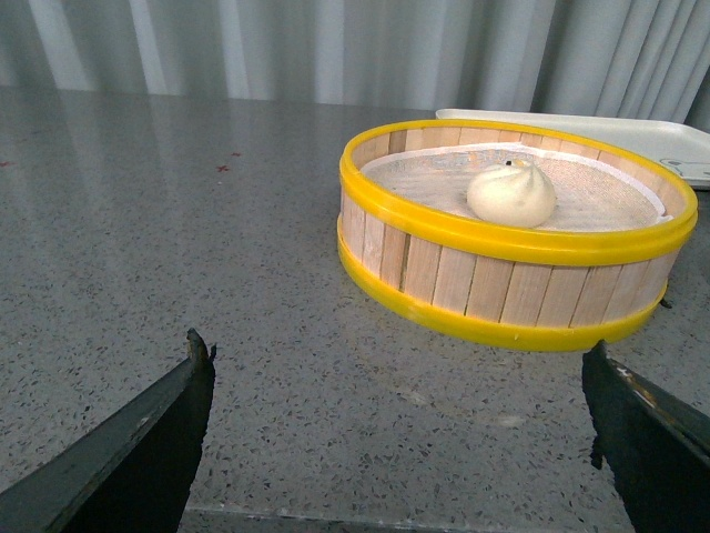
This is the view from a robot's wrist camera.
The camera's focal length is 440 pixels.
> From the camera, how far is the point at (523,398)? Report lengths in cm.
approx. 19.9 cm
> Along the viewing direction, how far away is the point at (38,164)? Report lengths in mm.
approx. 433 mm
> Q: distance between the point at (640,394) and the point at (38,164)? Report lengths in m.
approx. 0.524 m
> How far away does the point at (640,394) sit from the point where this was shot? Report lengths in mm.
approx. 82 mm
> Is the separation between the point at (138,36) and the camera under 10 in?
no
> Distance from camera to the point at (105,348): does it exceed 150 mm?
yes
